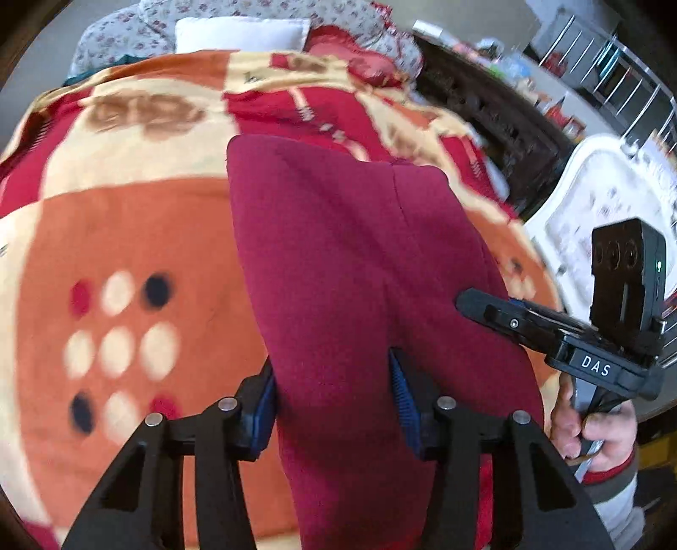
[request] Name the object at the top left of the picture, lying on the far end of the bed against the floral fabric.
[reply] A white pillow
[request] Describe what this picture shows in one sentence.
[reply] A maroon piece of fabric is held up by grippers above a bed with a patterned orange, red and cream cover, with a cluttered dark piece of furniture in the background.
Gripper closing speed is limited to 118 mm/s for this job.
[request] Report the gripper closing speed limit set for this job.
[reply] The gripper closing speed limit is 118 mm/s.
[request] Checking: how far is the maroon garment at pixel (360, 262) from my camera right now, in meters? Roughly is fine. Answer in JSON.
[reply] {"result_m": 0.13}
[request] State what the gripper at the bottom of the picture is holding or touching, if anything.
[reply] It is holding a maroon piece of fabric that looks like a garment.
